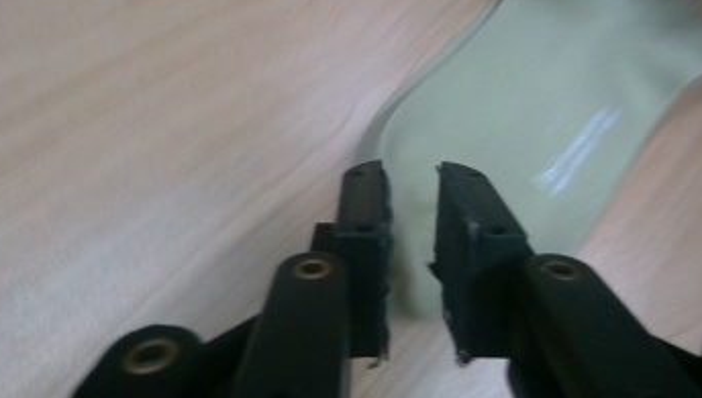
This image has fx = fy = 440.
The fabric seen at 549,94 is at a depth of 16.0 cm.
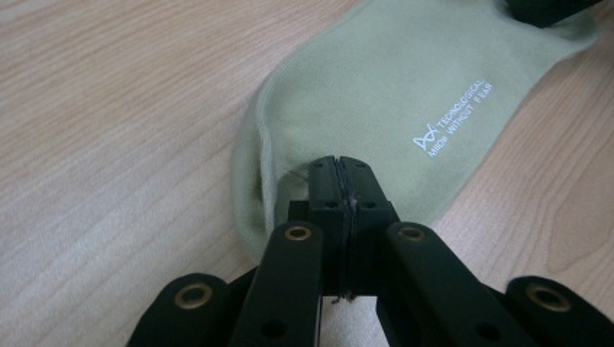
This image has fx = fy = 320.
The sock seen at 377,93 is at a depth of 11.4 cm.
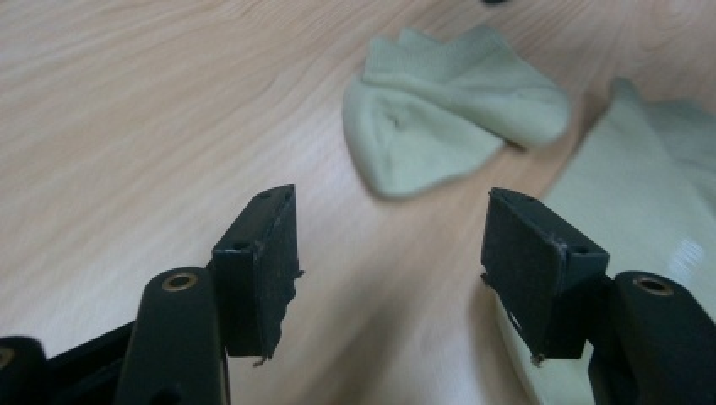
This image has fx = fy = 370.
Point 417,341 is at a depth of 12.9 cm.
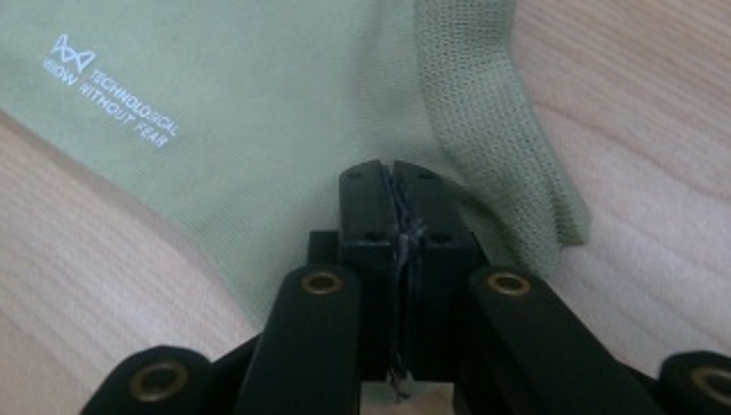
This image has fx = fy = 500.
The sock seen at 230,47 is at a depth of 12.3 cm.
